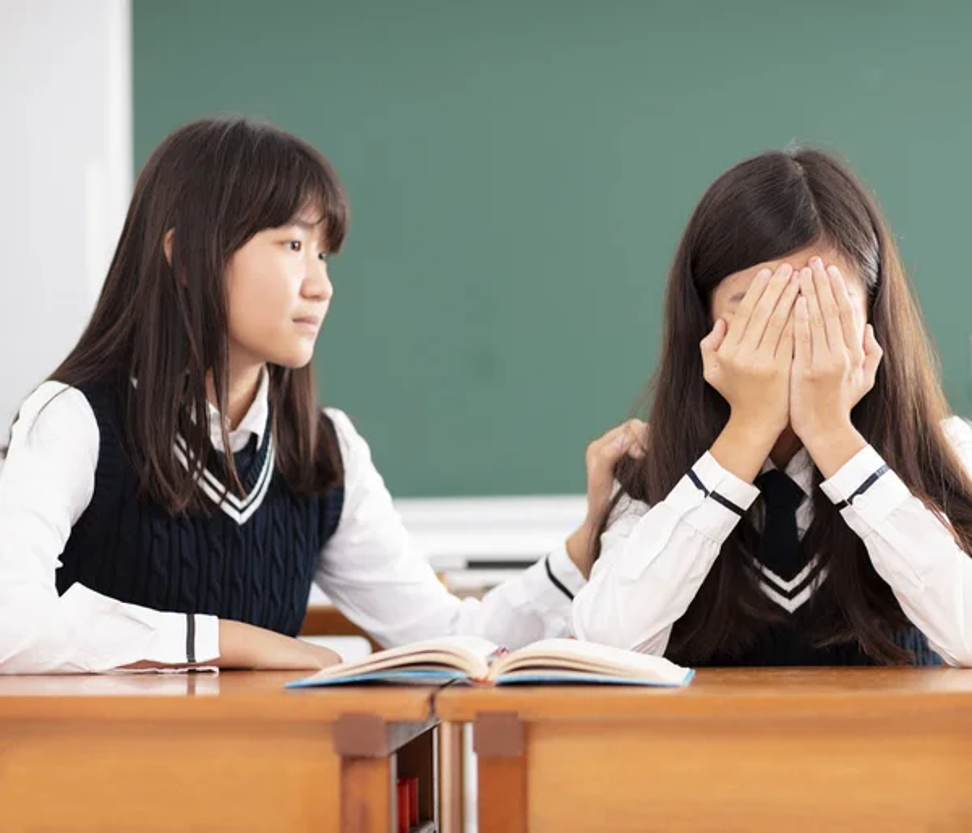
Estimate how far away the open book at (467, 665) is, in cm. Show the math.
Edges: (287, 683), (691, 680)
Physical span ~ 32.2 cm
Span in the image = sqrt((691 - 287)**2 + (683 - 680)**2) = 404 px
Focal length ~ 2650 px
Distance from the camera = focal length * physical span / span in the image = 2650 * 32.2 / 404 = 211.2 cm
